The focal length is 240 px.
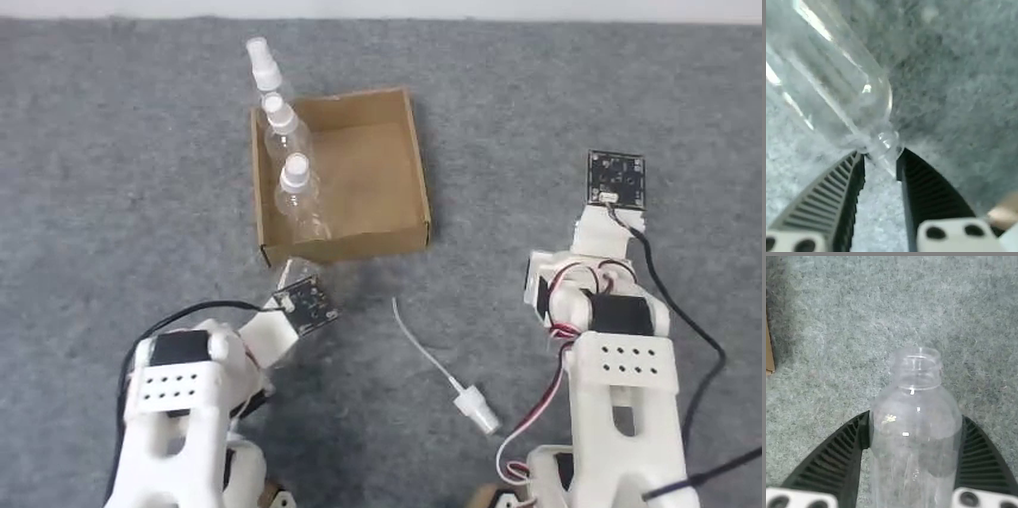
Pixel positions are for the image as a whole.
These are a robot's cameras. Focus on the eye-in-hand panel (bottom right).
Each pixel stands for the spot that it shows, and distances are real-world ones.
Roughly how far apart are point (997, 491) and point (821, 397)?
0.542 feet

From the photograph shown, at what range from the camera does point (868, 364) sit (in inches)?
8.30

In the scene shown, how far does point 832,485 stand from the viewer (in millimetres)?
84

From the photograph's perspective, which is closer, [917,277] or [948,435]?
[948,435]

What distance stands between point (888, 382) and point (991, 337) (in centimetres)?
9.9

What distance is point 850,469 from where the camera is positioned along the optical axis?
94mm

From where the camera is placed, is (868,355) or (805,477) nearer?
(805,477)

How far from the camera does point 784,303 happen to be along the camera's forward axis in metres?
0.228

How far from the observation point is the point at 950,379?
20.3 centimetres

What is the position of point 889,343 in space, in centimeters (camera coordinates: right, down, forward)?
(-0.3, -3.5, 21.2)

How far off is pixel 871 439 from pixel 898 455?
0.017 m

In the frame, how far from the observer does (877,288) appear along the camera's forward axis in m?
0.222

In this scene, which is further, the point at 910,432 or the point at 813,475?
the point at 910,432

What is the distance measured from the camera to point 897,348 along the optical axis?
0.211 meters

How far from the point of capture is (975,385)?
7.88 inches

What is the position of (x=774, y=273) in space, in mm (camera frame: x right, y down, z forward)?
(-114, -106, 235)

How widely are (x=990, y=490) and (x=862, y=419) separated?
0.071m
